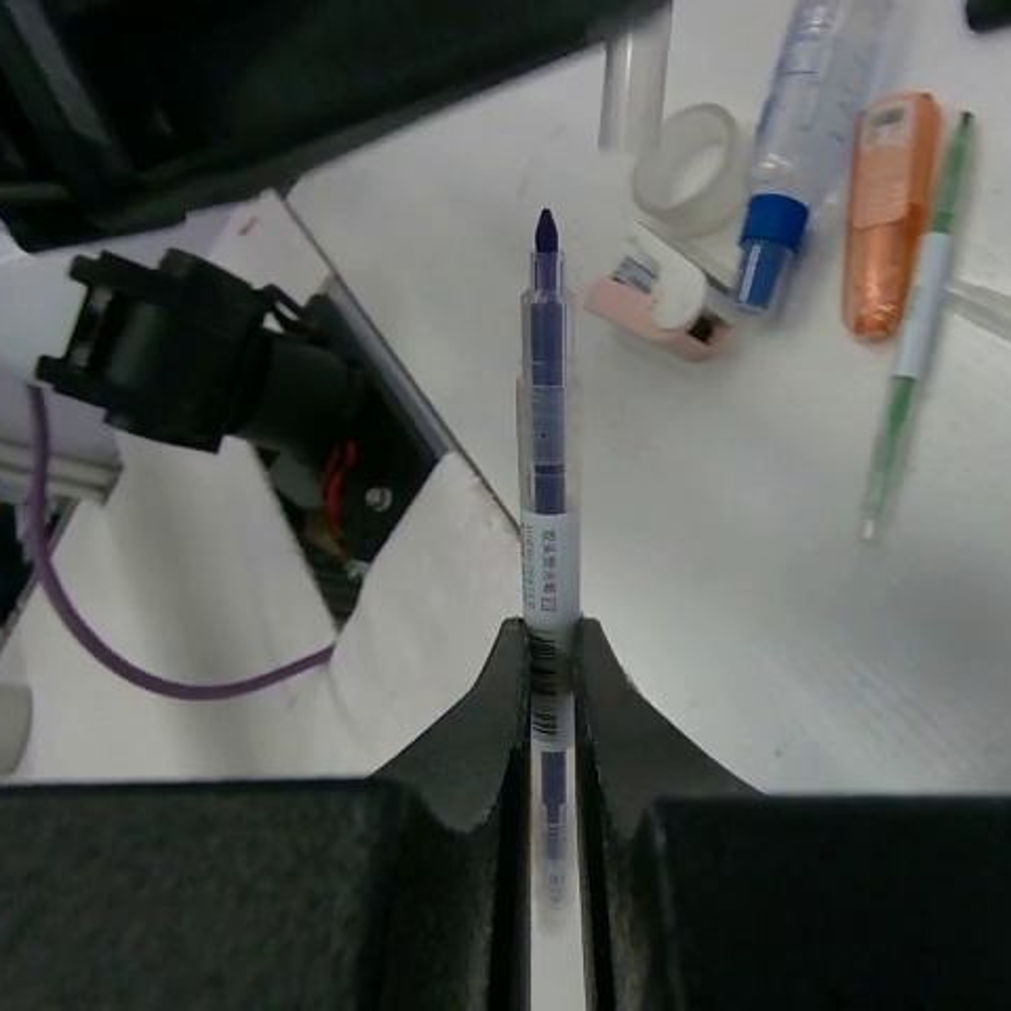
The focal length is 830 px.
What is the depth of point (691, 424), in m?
0.321
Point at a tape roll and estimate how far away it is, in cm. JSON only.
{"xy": [702, 205], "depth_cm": 32.5}
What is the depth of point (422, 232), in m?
0.483
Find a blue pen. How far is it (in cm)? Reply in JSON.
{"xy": [546, 399], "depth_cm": 12.5}
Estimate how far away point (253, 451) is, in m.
0.558
